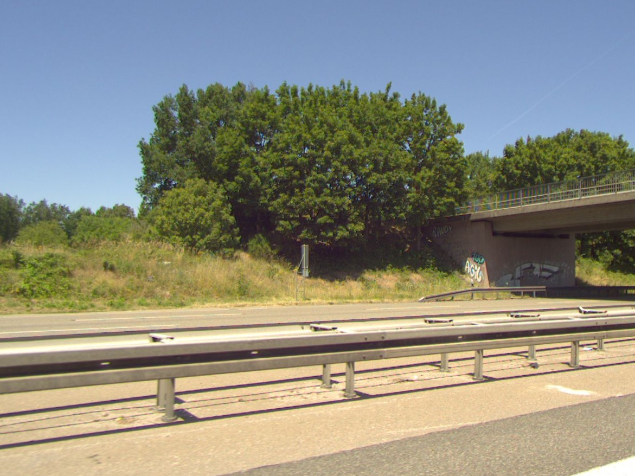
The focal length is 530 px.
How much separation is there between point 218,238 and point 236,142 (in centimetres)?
689

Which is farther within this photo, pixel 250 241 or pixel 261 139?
pixel 261 139

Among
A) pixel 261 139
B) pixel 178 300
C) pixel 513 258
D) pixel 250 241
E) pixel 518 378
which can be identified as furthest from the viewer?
pixel 513 258

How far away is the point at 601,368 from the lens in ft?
23.9

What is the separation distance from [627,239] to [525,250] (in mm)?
14698

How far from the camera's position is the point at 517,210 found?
4009 cm

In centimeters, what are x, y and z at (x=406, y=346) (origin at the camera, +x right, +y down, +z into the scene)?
(100, 116, 591)

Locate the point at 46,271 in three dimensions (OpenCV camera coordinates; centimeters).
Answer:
(-1260, 151, 2494)

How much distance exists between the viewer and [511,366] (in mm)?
7355

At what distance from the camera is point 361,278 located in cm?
3827

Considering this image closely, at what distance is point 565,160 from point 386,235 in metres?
21.8

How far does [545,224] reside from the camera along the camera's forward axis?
48.1 m

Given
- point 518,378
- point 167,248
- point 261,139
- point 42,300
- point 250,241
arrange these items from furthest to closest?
point 261,139 > point 250,241 > point 167,248 > point 42,300 > point 518,378

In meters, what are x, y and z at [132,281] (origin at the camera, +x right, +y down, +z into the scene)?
(-9.24, 2.06, 26.65)

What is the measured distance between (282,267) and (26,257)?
16509mm

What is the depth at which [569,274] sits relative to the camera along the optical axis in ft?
162

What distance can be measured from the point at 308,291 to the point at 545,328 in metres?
24.9

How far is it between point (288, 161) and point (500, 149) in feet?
105

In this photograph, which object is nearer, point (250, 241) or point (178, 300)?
point (178, 300)

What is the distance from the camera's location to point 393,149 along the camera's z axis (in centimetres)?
3971

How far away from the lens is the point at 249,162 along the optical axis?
128 ft

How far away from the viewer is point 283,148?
39453 mm

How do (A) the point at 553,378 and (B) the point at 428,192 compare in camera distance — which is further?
(B) the point at 428,192
